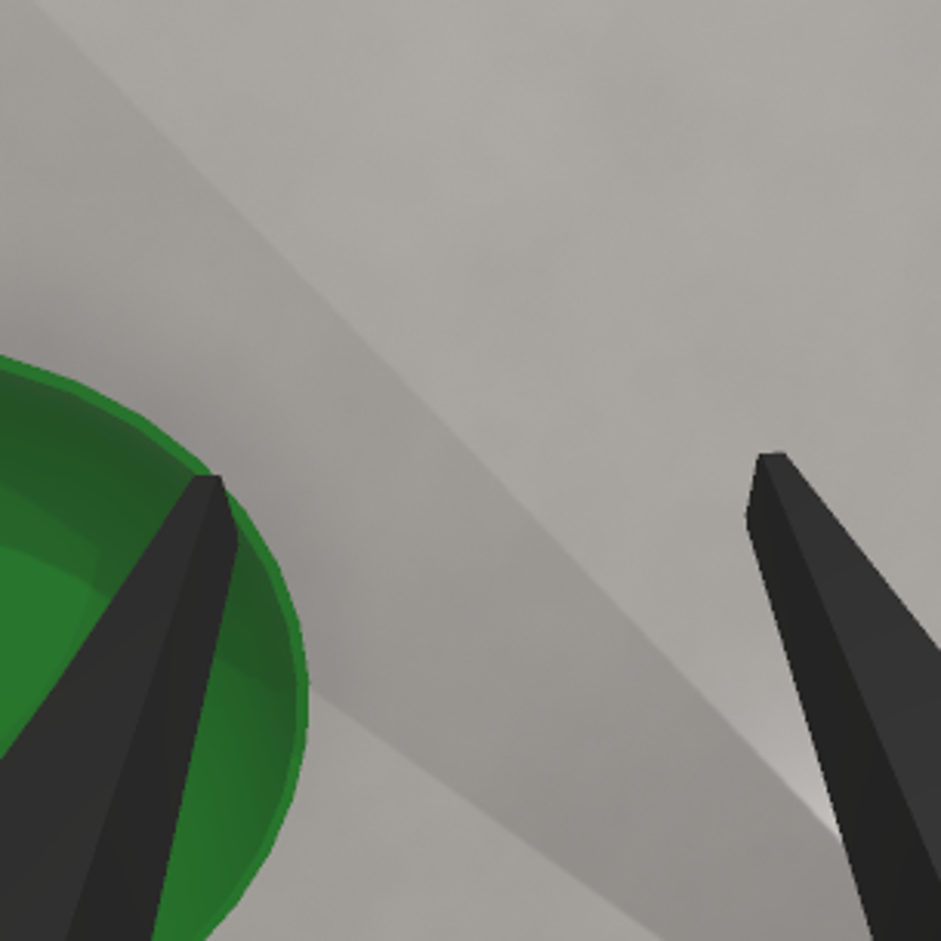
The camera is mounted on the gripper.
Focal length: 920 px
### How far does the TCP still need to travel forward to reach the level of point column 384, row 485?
8.1 centimetres

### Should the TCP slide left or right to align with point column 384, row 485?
left

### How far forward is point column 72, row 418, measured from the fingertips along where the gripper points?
5.9 centimetres

